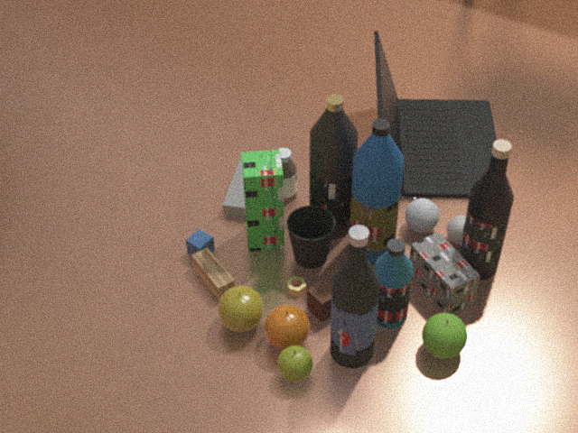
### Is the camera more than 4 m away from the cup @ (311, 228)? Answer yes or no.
no

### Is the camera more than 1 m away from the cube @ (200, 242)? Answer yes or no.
yes

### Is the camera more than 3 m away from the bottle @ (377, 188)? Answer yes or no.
no

